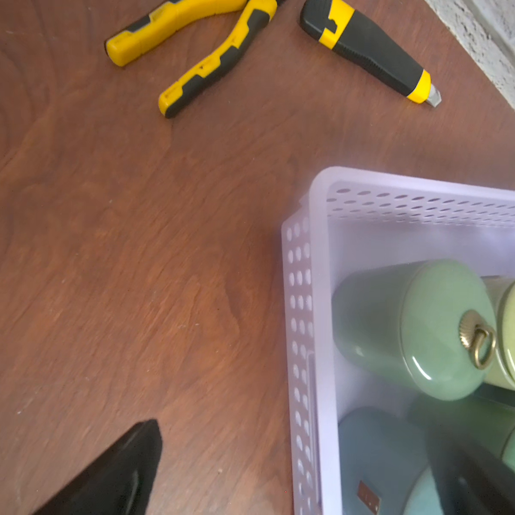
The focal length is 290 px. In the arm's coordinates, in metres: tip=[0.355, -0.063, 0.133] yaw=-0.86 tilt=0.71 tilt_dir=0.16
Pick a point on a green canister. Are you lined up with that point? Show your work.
Green canister: pixel (415, 320)
Going straight down, the gripper lands at: (227, 361)
Error right in the image ≈ 0.091 m
Error up in the image ≈ 0.028 m
Image right, in the arm's axes = (cos(yaw), sin(yaw)) = (cos(-0.86), sin(-0.86)) = (0.652, -0.758)
Image up, in the arm's axes = (-sin(yaw), cos(yaw)) = (0.758, 0.652)
Move = error right × image right + error up × image up = 0.091 × (0.652, -0.758) + 0.028 × (0.758, 0.652) = (0.081, -0.051) m
Target = tip + move = (0.355, -0.063) + (0.081, -0.051) = (0.436, -0.114) m
Distance to move = √(0.081² + (-0.051)²) = 0.096 m
Lined up (within 0.02 m)? 0.096 ≥ 0.02, so no
